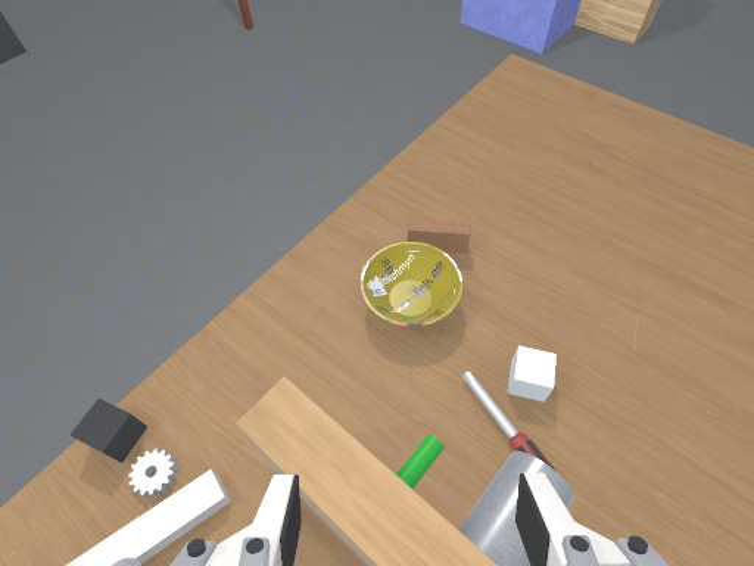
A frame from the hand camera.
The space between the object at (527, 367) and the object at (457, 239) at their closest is 138 mm.
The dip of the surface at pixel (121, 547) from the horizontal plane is 0 degrees.
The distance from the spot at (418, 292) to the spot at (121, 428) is 309 mm.
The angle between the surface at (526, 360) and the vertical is 90 degrees.
